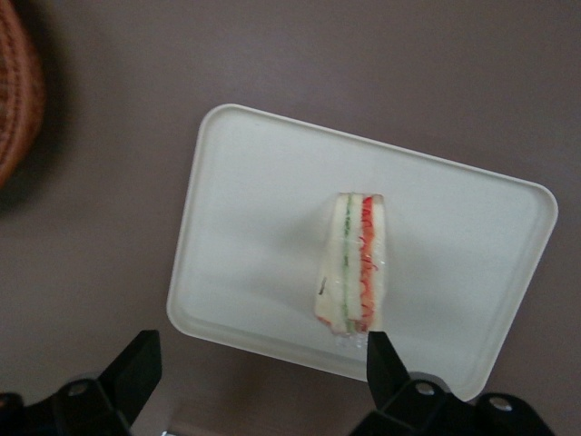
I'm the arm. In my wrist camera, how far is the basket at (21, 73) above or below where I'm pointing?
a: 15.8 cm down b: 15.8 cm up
b
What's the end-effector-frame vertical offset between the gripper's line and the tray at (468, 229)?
1.0 cm up
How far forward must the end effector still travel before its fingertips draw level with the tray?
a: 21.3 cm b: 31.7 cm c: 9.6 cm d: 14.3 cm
a
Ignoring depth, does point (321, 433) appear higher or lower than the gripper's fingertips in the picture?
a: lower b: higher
a
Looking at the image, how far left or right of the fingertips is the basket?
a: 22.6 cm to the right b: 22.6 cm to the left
b
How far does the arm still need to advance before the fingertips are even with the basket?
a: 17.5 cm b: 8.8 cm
a
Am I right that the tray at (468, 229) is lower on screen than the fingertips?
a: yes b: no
b
